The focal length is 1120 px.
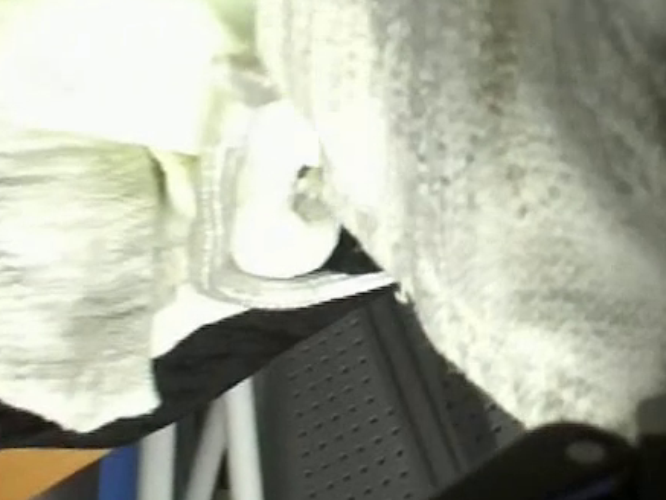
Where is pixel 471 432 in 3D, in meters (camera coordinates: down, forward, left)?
(0.185, 1.130, -0.140)

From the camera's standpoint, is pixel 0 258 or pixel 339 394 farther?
pixel 339 394

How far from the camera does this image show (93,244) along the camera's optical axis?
37.0 cm

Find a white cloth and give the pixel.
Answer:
(563, 127)

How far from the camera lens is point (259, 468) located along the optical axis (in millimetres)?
1318

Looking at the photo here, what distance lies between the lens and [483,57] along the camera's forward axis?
0.17 m

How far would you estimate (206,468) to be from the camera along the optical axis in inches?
50.53

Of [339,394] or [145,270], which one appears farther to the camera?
[339,394]

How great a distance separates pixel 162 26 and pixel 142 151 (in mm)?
53

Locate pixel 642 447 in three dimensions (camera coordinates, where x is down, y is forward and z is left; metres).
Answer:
(0.023, 0.126, -0.036)

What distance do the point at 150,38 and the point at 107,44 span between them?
0.040 feet

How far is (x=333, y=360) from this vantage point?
129.0 cm

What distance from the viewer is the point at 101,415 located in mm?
381

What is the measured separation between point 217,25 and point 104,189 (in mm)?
64

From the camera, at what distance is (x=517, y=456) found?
0.12m

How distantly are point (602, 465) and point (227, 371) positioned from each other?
52.0 cm

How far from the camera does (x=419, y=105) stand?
17.3cm
